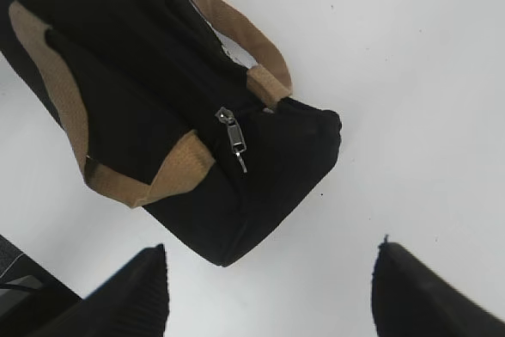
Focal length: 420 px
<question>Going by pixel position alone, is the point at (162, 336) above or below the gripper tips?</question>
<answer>Below.</answer>
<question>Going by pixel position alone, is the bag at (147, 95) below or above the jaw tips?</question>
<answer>Above.</answer>
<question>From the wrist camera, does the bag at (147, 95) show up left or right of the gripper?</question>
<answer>Left.</answer>
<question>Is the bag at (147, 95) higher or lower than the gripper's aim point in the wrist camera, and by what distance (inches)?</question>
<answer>Up 0.7 inches.</answer>
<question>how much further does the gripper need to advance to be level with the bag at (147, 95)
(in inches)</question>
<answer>6.8 inches.</answer>
